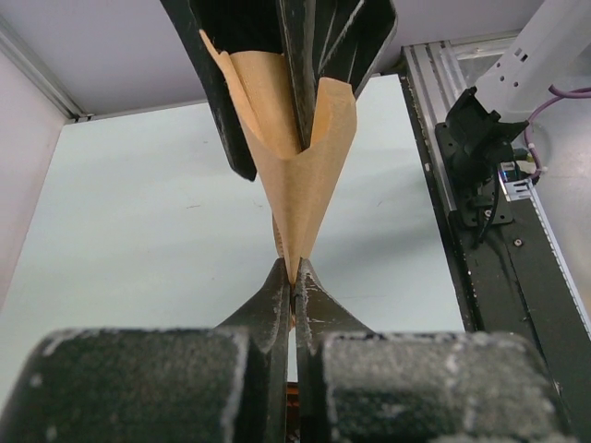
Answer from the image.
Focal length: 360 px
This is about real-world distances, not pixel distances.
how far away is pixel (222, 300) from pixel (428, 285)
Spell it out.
Thirty centimetres.
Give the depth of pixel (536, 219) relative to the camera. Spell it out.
Fifty-two centimetres.
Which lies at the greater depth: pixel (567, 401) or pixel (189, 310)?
Pixel (189, 310).
